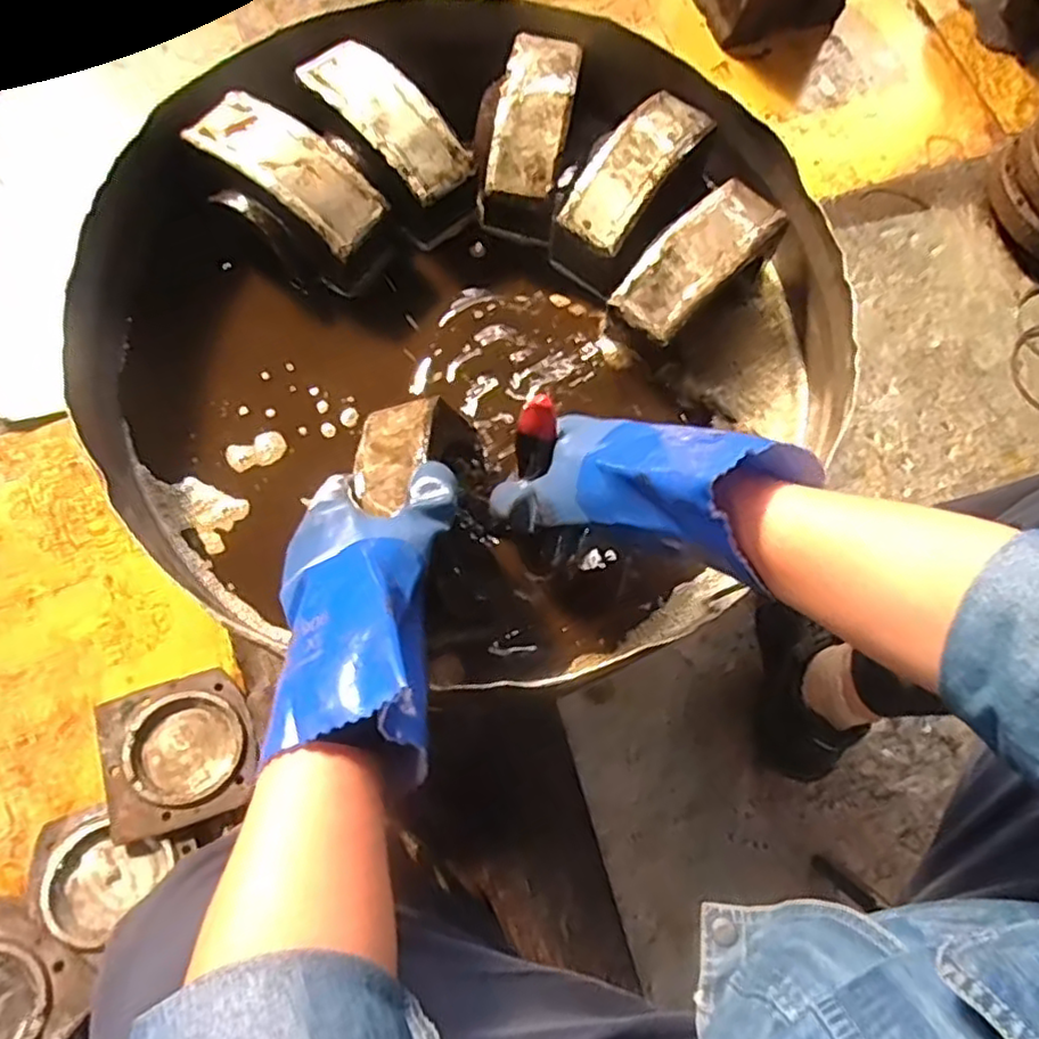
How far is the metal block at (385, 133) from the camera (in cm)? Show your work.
Edge pixels: (333, 46), (464, 227)
Real size ≈ 18.8 cm
Size in the image = √((464 - 333)² + (227 - 46)²) = 223 px
Focal length ≈ 710 px
Depth = focal length · real size / size in the image = 710 · 18.8 / 223 = 59.9 cm
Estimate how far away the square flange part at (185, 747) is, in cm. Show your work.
Edge pixels: (102, 774), (254, 730)
Real size ≈ 17.9 cm
Size in the image = √((254 - 102)² + (774 - 730)²) = 158 px
Depth = focal length · real size / size in the image = 710 · 17.9 / 158 = 80.4 cm
